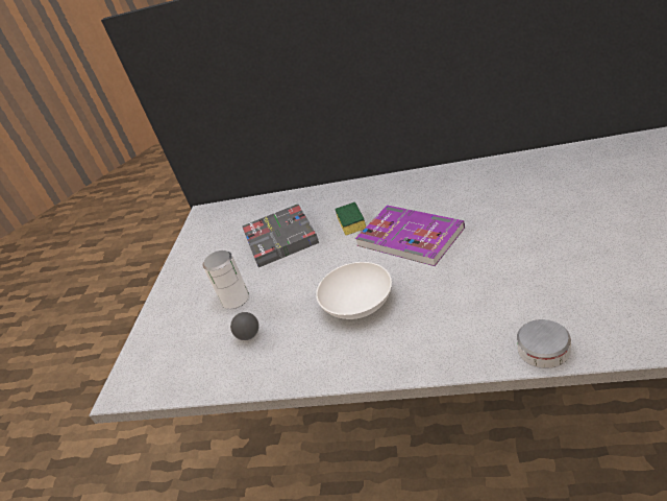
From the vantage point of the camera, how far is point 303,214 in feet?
4.600

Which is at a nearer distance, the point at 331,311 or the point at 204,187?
the point at 331,311

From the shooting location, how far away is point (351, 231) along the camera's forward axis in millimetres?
1334

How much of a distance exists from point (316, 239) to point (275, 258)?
10.8cm

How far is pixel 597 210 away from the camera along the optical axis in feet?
3.903

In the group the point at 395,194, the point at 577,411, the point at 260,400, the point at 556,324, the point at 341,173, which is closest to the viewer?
the point at 556,324

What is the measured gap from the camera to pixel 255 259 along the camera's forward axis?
4.286 feet

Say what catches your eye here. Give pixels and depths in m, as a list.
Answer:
- book (411,234): 1.246 m
- ball (244,326): 1.098 m
- can (543,343): 0.907 m
- sponge (350,218): 1.334 m

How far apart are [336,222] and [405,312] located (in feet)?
1.267

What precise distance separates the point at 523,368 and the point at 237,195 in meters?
0.984

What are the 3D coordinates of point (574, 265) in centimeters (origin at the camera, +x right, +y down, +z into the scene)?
(47.4, 3.0, 107.8)

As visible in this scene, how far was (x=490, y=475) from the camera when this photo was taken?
1722 mm

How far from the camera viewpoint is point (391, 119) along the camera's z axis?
1.424m

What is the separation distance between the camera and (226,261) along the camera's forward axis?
1160mm

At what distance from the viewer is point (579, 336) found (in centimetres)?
94.4

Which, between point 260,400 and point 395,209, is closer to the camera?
point 260,400

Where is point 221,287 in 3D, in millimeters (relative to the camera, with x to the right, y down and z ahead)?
(-241, 80, 1181)

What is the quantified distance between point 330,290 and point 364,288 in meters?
0.071
